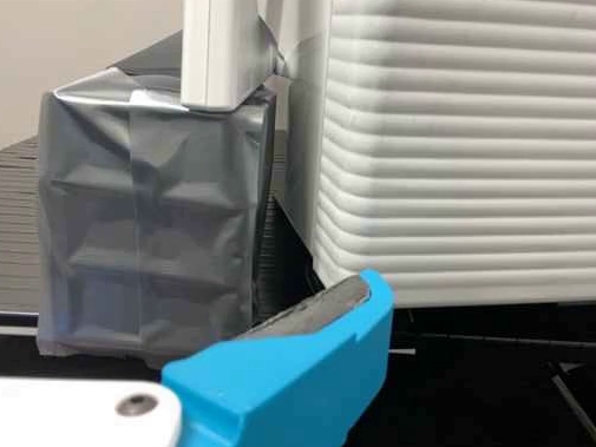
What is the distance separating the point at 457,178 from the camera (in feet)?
0.614

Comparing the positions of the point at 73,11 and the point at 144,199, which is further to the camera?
the point at 73,11

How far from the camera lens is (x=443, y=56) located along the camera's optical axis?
0.172 m

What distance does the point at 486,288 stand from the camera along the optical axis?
0.671 ft

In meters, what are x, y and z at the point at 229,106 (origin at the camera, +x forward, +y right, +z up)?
(0.185, -0.025, 0.042)

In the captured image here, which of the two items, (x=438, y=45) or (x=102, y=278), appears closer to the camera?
(x=438, y=45)

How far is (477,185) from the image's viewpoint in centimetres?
18.9

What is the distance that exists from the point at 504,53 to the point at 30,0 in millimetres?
737

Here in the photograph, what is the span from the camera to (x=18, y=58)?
2.445ft

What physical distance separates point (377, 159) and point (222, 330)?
4.14 inches

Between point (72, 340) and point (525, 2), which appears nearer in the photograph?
point (525, 2)

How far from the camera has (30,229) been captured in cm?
36.7

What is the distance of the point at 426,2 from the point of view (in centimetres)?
16.6

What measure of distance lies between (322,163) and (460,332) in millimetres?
127

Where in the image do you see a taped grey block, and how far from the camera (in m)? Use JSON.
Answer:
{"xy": [151, 231], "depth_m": 0.213}

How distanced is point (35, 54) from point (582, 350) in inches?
30.10

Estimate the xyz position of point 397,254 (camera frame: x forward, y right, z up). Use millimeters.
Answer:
(194, 38, -12)

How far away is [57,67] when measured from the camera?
0.744 metres
